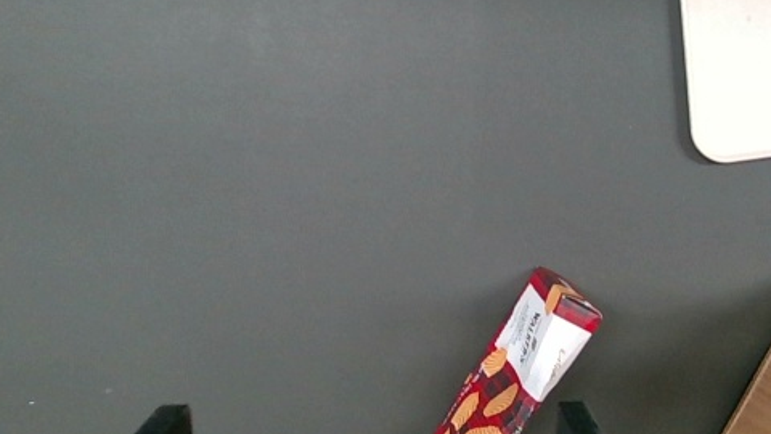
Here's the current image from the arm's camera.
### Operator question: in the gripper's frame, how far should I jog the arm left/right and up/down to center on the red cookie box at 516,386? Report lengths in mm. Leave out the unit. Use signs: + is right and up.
105, -173

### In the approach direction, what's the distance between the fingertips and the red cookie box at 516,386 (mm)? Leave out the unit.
376

